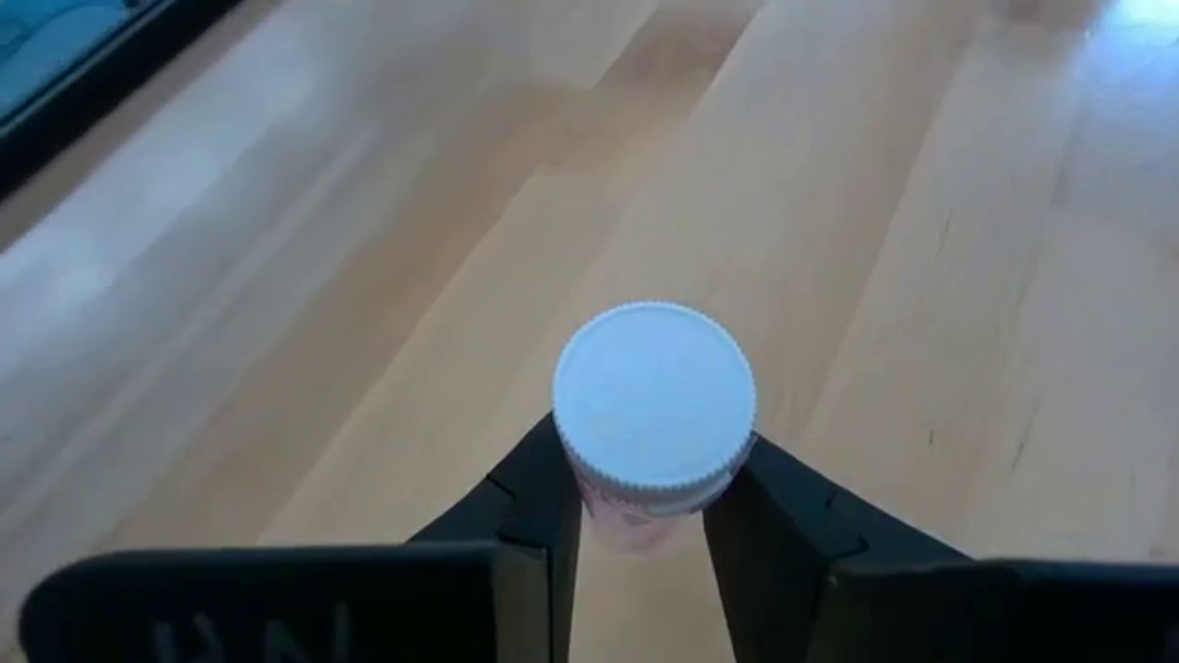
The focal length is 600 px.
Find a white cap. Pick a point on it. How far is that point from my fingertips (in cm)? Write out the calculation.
Where the fingertips would meet: pixel (650, 441), depth ≈ 11.0 cm
White cap: pixel (653, 378), depth ≈ 8.0 cm
Ahead = object depth - fingertip depth = 8.0 - 11.0 = -3.0 cm
Right of the fingertips ≈ -0.2 cm
Down from the fingertips ≈ -1.4 cm
Straight-line distance = sqrt(ahead^2 + right^2 + down^2) = sqrt((-3.0)^2 + (-0.2)^2 + (-1.4)^2) = 3.3 cm
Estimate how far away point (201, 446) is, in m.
0.213
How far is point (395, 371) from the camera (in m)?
0.217
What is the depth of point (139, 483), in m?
0.209
